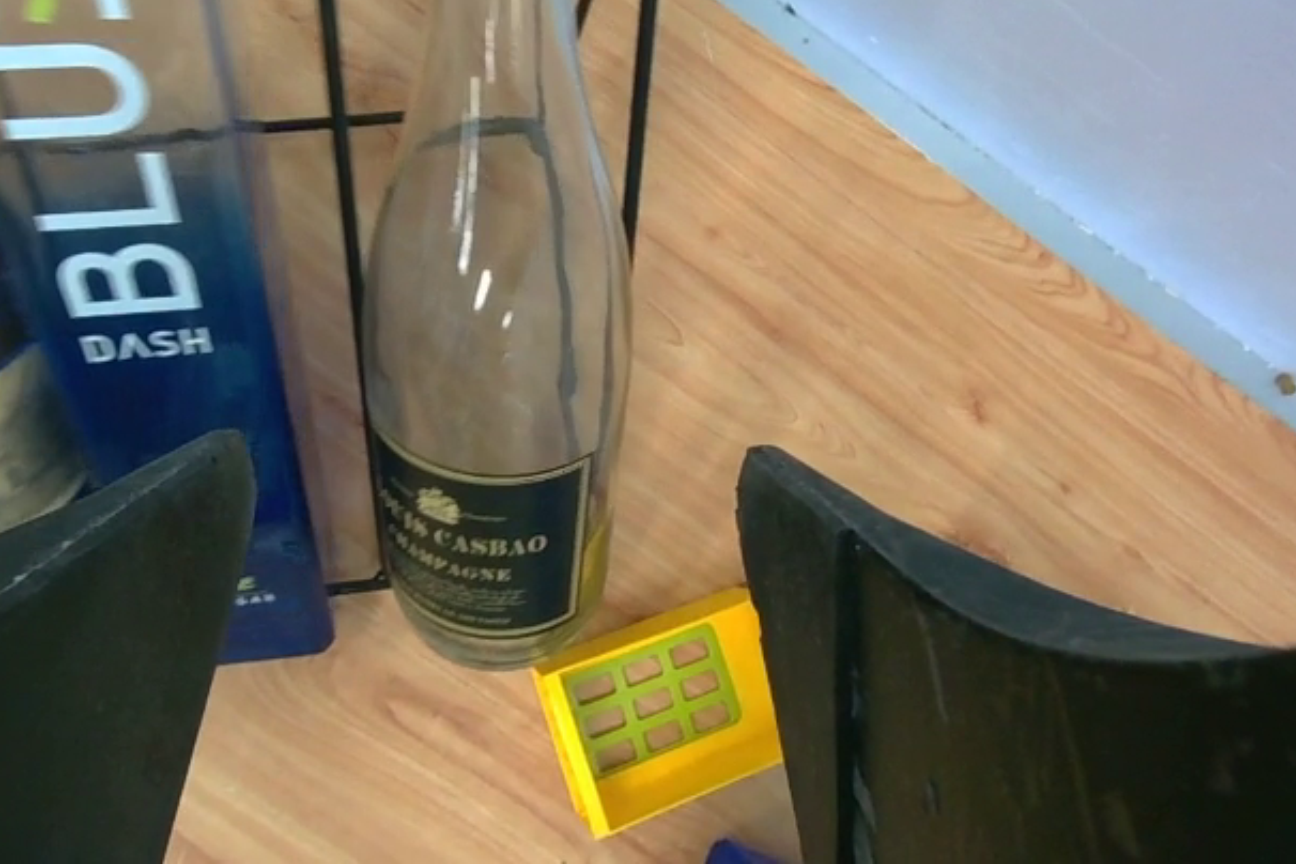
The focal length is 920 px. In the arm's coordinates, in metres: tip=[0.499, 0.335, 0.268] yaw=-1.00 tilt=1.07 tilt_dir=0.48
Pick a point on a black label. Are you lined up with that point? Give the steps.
Black label: at (482, 531)
Going straight down, the gripper lands at: (443, 484)
Offset right in the picture ~ 0.012 m
Offset up in the picture ~ -0.014 m
Picture right, in the arm's axes = (cos(yaw), sin(yaw)) = (cos(-1.00), sin(-1.00)) = (0.540, -0.841)
Picture up, in the arm's axes = (-sin(yaw), cos(yaw)) = (0.841, 0.540)
Move = offset right * picture right + offset up * picture up = 0.012 * (0.540, -0.841) + (-0.014) * (0.841, 0.540) = (-0.005, -0.018) m
Goal = tip + move = (0.499, 0.335) + (-0.005, -0.018) = (0.494, 0.317) m
Length of the move = sqrt((-0.005)**2 + (-0.018)**2) = 0.019 m
Lined up (within 0.02 m)? 0.019 < 0.02, so yes
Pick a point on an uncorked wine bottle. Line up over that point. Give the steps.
Uncorked wine bottle: at (495, 330)
Going straight down, the gripper lands at: (443, 484)
Offset right in the picture ~ 0.012 m
Offset up in the picture ~ 0.041 m
Picture right, in the arm's axes = (cos(yaw), sin(yaw)) = (cos(-1.00), sin(-1.00)) = (0.540, -0.841)
Picture up, in the arm's axes = (-sin(yaw), cos(yaw)) = (0.841, 0.540)
Move = offset right * picture right + offset up * picture up = 0.012 * (0.540, -0.841) + 0.041 * (0.841, 0.540) = (0.041, 0.012) m
Goal = tip + move = (0.499, 0.335) + (0.041, 0.012) = (0.540, 0.347) m
Length of the move = sqrt(0.041**2 + 0.012**2) = 0.043 m
Lined up before the move (within 0.02 m)? 0.043 >= 0.02, so no
